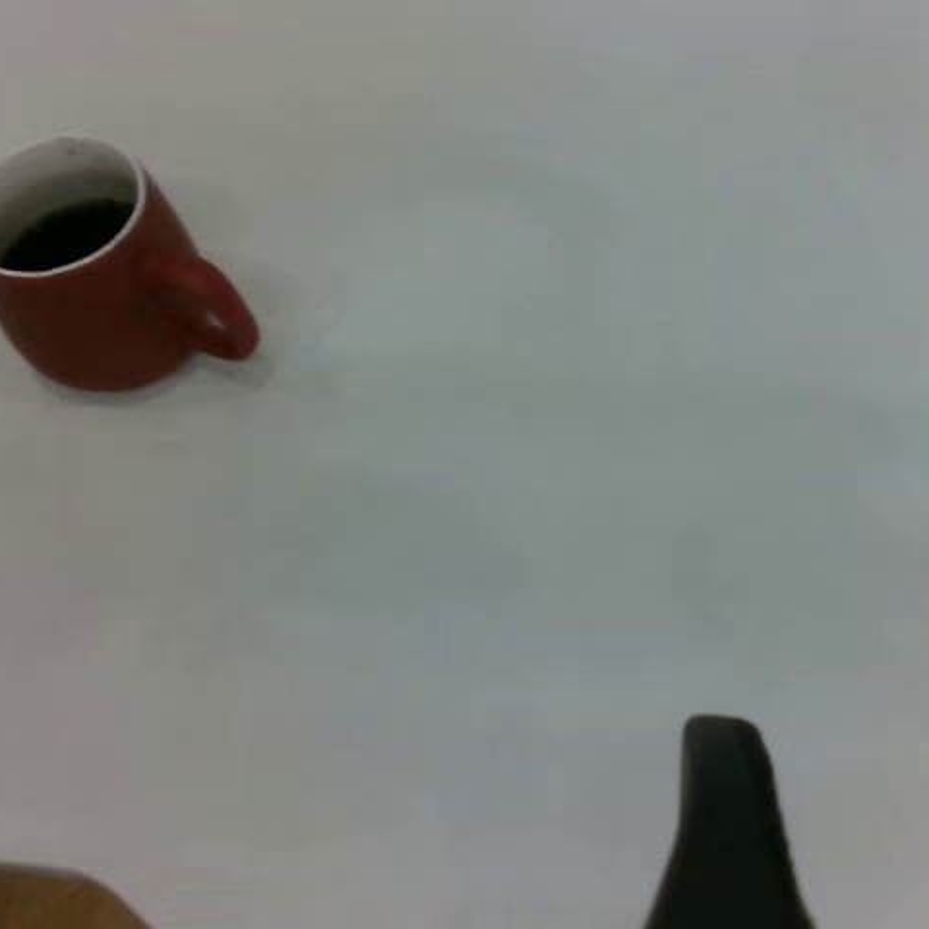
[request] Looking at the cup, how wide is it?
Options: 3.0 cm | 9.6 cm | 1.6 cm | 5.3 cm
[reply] 9.6 cm
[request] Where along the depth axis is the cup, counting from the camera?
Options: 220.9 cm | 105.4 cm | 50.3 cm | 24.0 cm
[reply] 50.3 cm
